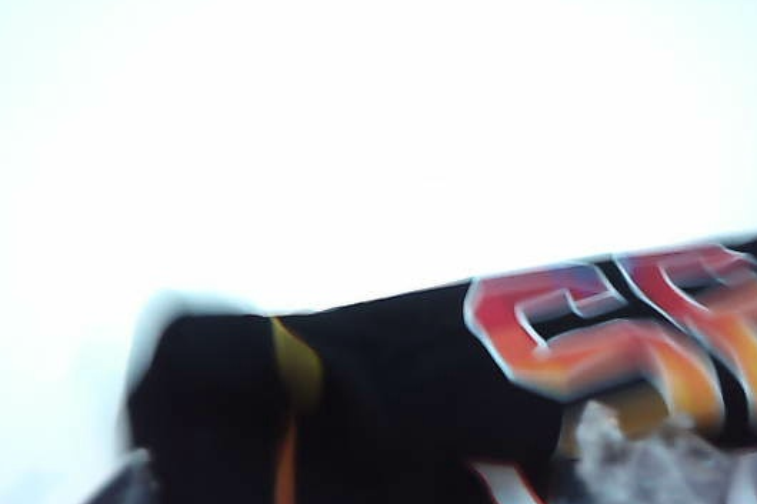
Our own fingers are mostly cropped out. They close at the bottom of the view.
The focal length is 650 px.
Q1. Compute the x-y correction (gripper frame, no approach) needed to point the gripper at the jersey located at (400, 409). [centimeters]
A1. 0.4 cm to the right; 9.5 cm down

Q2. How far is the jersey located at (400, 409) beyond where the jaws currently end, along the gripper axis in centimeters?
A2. 11.0 cm

